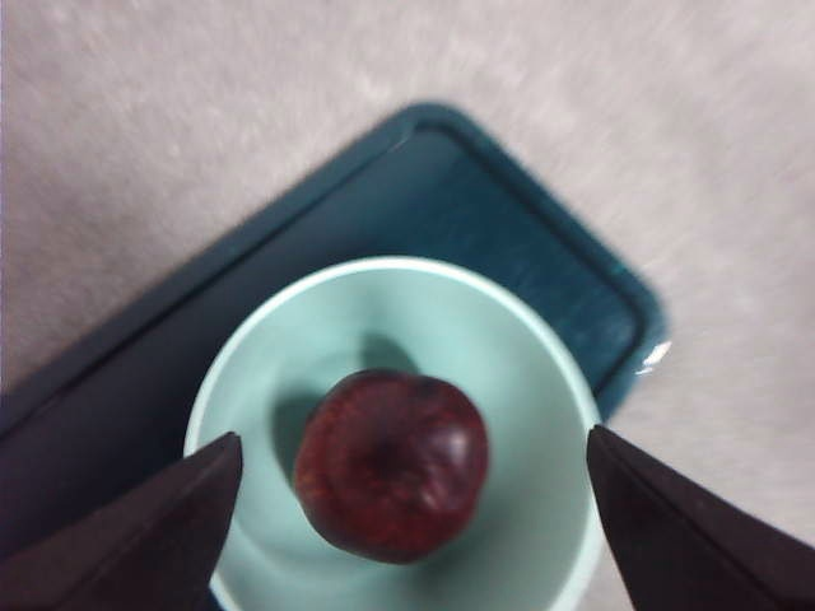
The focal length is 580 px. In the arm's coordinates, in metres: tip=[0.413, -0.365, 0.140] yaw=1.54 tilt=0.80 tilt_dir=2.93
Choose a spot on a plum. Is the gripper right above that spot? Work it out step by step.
Plum: pixel (392, 465)
Going straight down, the gripper lands at: (388, 481)
Offset right in the picture ≈ 0.001 m
Offset up in the picture ≈ 0.004 m
Picture right, in the arm's axes = (cos(yaw), sin(yaw)) = (cos(1.54), sin(1.54)) = (0.031, 1.000)
Picture up, in the arm's axes = (-sin(yaw), cos(yaw)) = (-1.000, 0.031)
Move = offset right × picture right + offset up × picture up = 0.001 × (0.031, 1.000) + 0.004 × (-1.000, 0.031) = (-0.004, 0.001) m
Target = tip + move = (0.413, -0.365) + (-0.004, 0.001) = (0.409, -0.364) m
Length of the move = √((-0.004)² + 0.001²) = 0.004 m
Lined up (within 0.02 m)? 0.004 < 0.02, so yes
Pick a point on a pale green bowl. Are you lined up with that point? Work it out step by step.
Pale green bowl: pixel (525, 369)
Going straight down, the gripper lands at: (388, 481)
Offset right in the picture ≈ 0.050 m
Offset up in the picture ≈ 0.041 m
Picture right, in the arm's axes = (cos(yaw), sin(yaw)) = (cos(1.54), sin(1.54)) = (0.031, 1.000)
Picture up, in the arm's axes = (-sin(yaw), cos(yaw)) = (-1.000, 0.031)
Move = offset right × picture right + offset up × picture up = 0.050 × (0.031, 1.000) + 0.041 × (-1.000, 0.031) = (-0.039, 0.051) m
Target = tip + move = (0.413, -0.365) + (-0.039, 0.051) = (0.374, -0.314) m
Length of the move = √((-0.039)² + 0.051²) = 0.064 m
Lined up (within 0.02 m)? 0.064 ≥ 0.02, so no
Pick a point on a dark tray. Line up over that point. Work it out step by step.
Dark tray: pixel (510, 234)
Going straight down, the gripper lands at: (388, 481)
Offset right in the picture ≈ 0.062 m
Offset up in the picture ≈ 0.119 m
Picture right, in the arm's axes = (cos(yaw), sin(yaw)) = (cos(1.54), sin(1.54)) = (0.031, 1.000)
Picture up, in the arm's axes = (-sin(yaw), cos(yaw)) = (-1.000, 0.031)
Move = offset right × picture right + offset up × picture up = 0.062 × (0.031, 1.000) + 0.119 × (-1.000, 0.031) = (-0.117, 0.066) m
Target = tip + move = (0.413, -0.365) + (-0.117, 0.066) = (0.296, -0.299) m
Length of the move = √((-0.117)² + 0.066²) = 0.134 m
Lined up before moving (within 0.02 m)? 0.134 ≥ 0.02, so no
